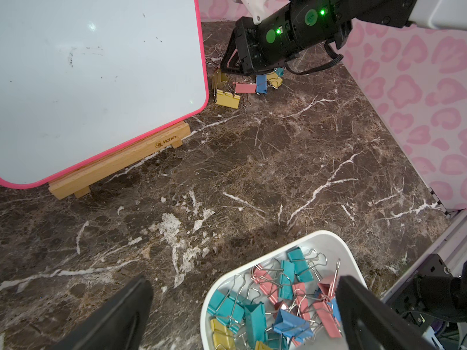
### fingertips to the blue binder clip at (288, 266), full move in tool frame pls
Right 71mm, down 179mm, forward 156mm.

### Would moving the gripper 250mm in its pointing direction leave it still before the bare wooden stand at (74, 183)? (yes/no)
No.

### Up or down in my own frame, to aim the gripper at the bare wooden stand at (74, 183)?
Down.

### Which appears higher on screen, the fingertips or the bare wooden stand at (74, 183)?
The bare wooden stand at (74, 183).

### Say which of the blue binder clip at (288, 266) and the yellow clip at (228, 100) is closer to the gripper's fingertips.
The blue binder clip.

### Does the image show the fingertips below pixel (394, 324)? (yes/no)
No.

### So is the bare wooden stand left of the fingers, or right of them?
Left.

